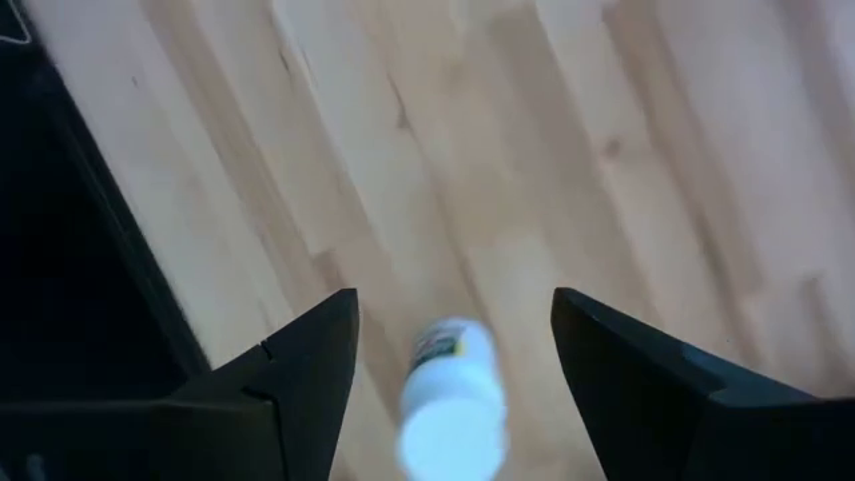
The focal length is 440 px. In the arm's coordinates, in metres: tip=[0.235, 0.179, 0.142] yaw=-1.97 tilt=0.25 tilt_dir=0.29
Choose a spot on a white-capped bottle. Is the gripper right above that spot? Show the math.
White-capped bottle: at (452, 400)
Spot straight below the gripper: (483, 225)
Error right in the image ≈ -0.009 m
Error up in the image ≈ -0.059 m
Image right, in the arm's axes = (cos(yaw), sin(yaw)) = (cos(-1.97), sin(-1.97)) = (-0.389, -0.921)
Image up, in the arm's axes = (-sin(yaw), cos(yaw)) = (0.921, -0.389)
Move = error right * image right + error up * image up = -0.009 * (-0.389, -0.921) + (-0.059) * (0.921, -0.389) = (-0.051, 0.031) m
Target = tip + move = (0.235, 0.179) + (-0.051, 0.031) = (0.184, 0.210) m
Length of the move = sqrt((-0.051)^2 + 0.031^2) = 0.060 m
Lined up (within 0.02 m)? 0.060 >= 0.02, so no
